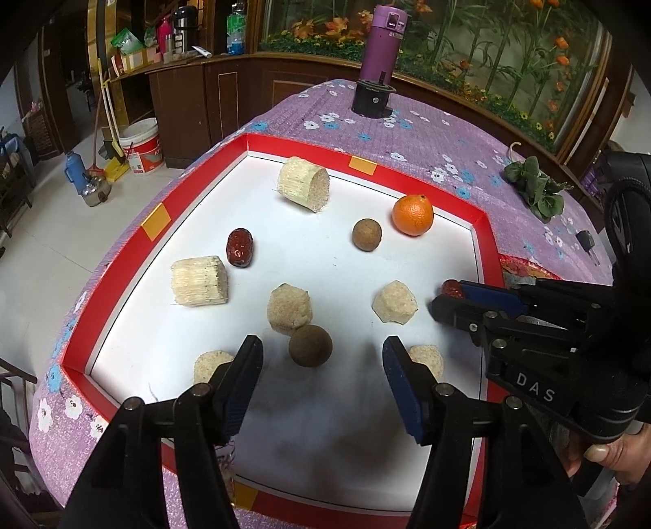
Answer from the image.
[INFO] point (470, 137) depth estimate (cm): 42.7
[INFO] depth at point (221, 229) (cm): 17.7
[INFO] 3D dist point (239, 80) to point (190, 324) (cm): 137.3
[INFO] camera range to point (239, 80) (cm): 95.8
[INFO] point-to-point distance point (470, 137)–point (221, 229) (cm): 55.2
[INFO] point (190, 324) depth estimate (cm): 13.4
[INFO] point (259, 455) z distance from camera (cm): 10.1
